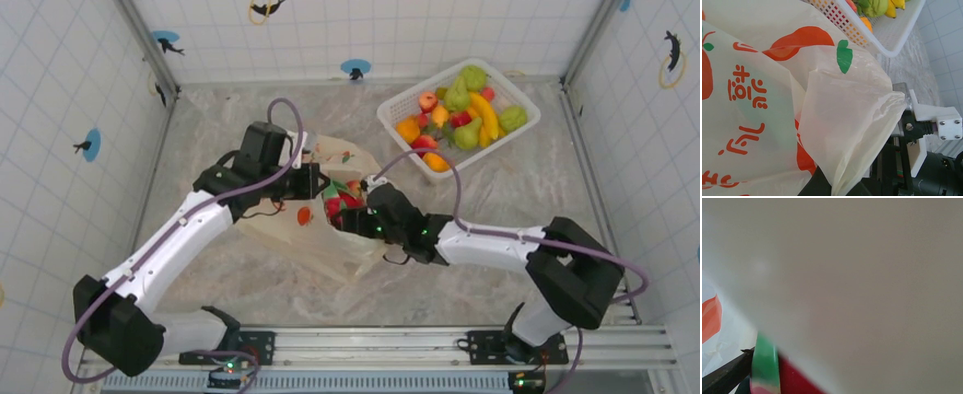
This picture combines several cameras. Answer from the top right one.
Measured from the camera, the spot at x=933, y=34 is sixty-four centimetres away.
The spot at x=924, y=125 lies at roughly thirteen centimetres from the camera.
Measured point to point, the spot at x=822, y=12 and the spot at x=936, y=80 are fifty-one centimetres apart.
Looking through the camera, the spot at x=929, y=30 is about sixty-five centimetres away.
